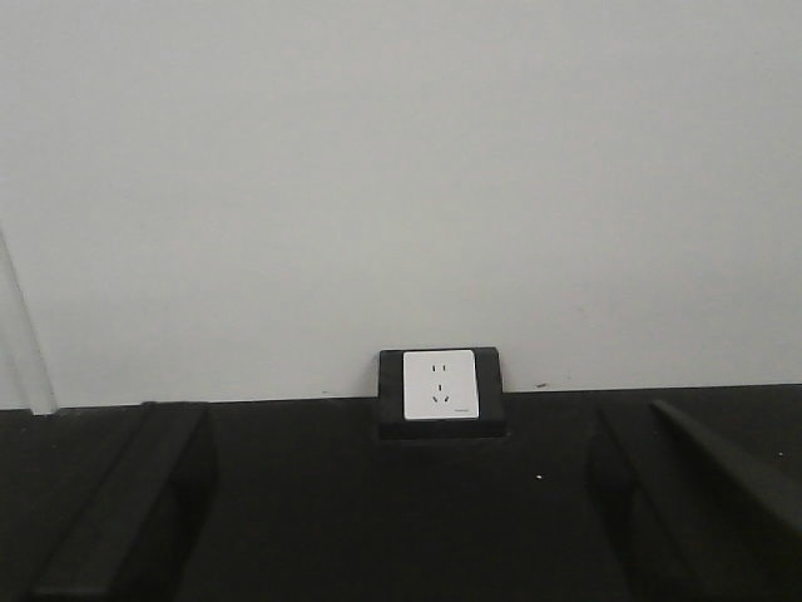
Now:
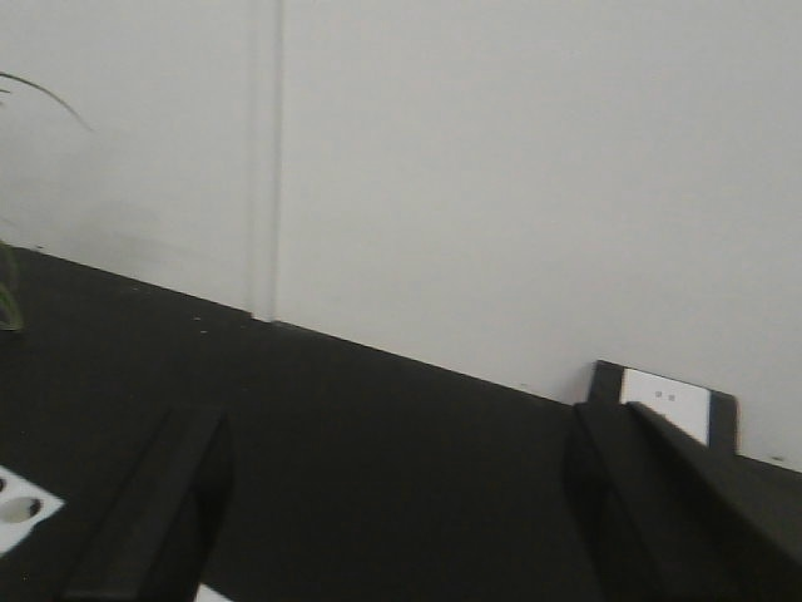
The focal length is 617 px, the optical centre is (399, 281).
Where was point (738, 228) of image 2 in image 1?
[453, 209]
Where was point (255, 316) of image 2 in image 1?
[35, 412]
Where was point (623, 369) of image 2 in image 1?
[403, 353]
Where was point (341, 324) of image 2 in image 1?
[131, 392]
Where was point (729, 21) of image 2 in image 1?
[388, 32]
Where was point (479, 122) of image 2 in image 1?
[196, 167]
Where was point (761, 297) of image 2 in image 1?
[489, 261]
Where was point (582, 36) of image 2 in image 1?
[264, 69]
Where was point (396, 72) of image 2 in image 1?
[93, 136]
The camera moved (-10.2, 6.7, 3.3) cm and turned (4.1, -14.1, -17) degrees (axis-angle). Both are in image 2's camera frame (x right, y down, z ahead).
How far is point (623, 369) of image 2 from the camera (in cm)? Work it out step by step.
Match in image 1: (403, 353)
Lens distortion: small
With the camera's turn undone = (403, 353) rotated by (-4.1, 14.1, 17) degrees = (528, 421)
Shift in x = 528 - 623 = -95 px
Pixels from centre = 528 - 399 = 129 px
Depth = (focal length * move right - pixels from centre * move ahead) / shift = (617 * (-10.2) - 129 * 3.3) / (-95) = (-6293.4 - 425.7) / (-95) = -6719.1 / (-95) = 70.7 cm
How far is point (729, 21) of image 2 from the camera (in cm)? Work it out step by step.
Match in image 1: (388, 32)
Lens distortion: small
With the camera's turn undone = (388, 32) rotated by (-4.1, 14.1, 17) degrees = (607, 103)
Shift in x = 607 - 729 = -122 px
Pixels from centre = 607 - 399 = 208 px
Depth = (focal length * move right - pixels from centre * move ahead) / shift = (617 * (-10.2) - 208 * 3.3) / (-122) = (-6293.4 - 686.4) / (-122) = -6979.8 / (-122) = 57.2 cm
